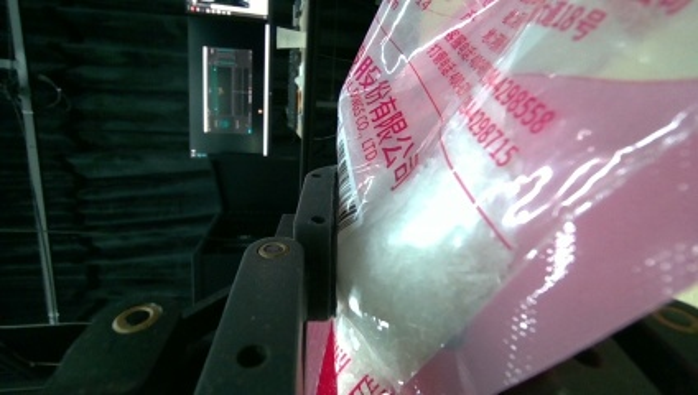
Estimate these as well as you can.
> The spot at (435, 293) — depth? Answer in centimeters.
6.9 centimeters
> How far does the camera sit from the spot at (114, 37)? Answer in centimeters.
166.9 centimeters
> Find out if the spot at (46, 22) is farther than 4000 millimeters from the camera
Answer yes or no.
No
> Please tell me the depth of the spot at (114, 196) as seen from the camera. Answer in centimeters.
182.9 centimeters
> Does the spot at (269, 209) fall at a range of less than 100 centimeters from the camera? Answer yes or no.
No
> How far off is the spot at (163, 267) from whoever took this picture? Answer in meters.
1.922 meters
